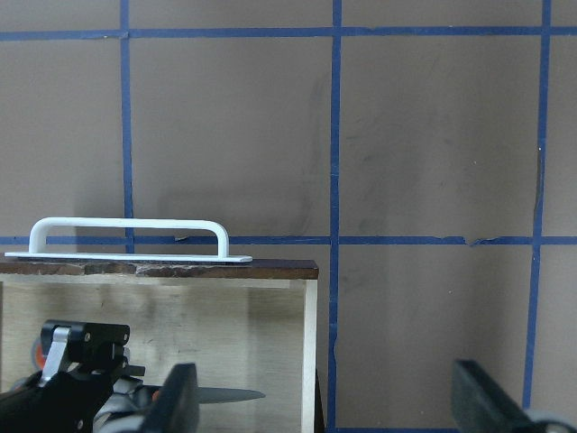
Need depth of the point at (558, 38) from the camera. 47.3 centimeters
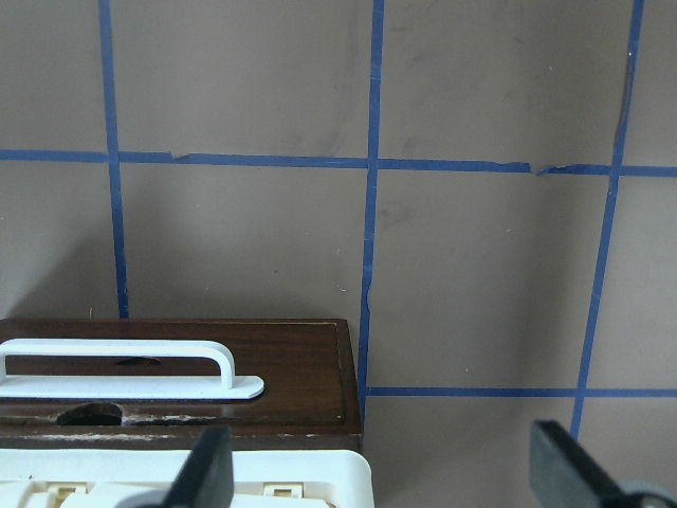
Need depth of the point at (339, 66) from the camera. 45.0 centimeters
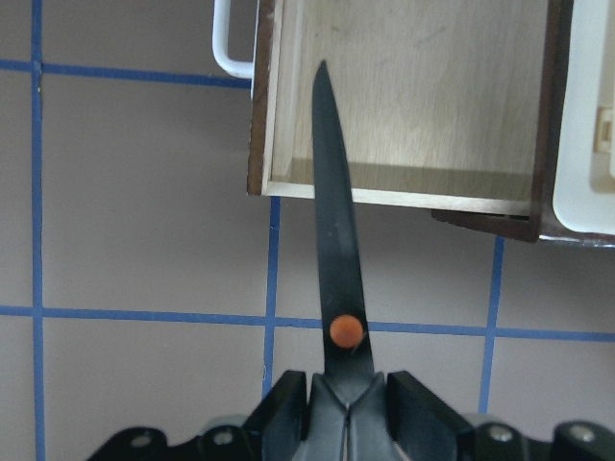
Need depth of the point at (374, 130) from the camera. 33.6 centimeters
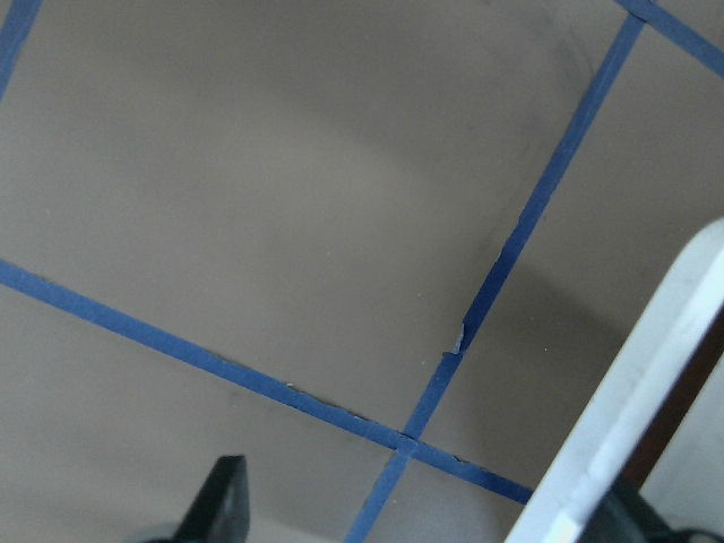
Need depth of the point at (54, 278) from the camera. 23.5 centimeters
